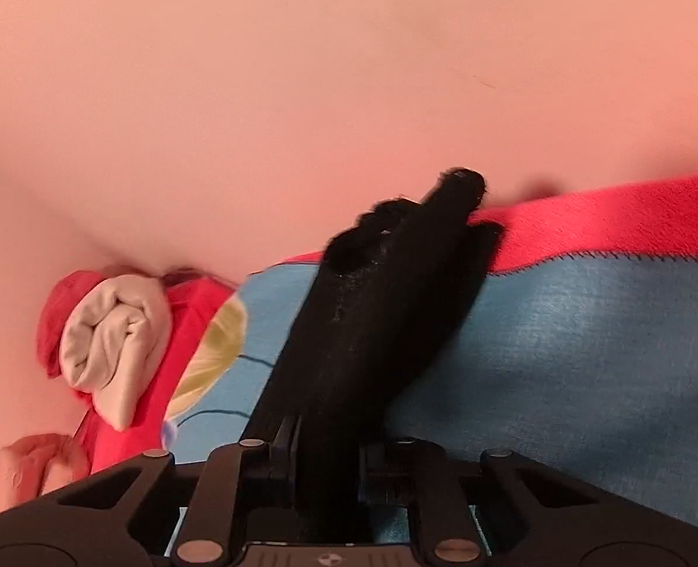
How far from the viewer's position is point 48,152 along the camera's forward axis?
58.2 centimetres

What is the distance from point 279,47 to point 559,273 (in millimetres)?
183

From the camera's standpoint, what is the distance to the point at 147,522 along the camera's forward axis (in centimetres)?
6.2

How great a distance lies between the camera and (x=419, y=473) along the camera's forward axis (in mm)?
80

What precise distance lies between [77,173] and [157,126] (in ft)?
1.25

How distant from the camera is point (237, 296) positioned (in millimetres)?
322

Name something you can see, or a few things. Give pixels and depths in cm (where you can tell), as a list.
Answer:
- pants (365,318)
- sheet (612,377): 9.4 cm

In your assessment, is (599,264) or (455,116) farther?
(455,116)

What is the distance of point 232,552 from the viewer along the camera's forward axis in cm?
5.5

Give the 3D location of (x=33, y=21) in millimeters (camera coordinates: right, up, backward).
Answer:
(-257, 229, -250)

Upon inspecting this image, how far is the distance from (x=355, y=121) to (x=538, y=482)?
220 mm

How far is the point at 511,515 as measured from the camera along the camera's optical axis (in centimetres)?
6.5

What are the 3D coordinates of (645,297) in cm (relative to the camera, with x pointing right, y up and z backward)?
(7.8, -0.2, -9.7)

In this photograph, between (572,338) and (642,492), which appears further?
(572,338)

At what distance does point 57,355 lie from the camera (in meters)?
0.99

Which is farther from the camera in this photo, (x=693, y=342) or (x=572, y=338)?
(x=572, y=338)

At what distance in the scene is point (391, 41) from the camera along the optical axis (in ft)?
0.59

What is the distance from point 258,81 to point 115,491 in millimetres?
243
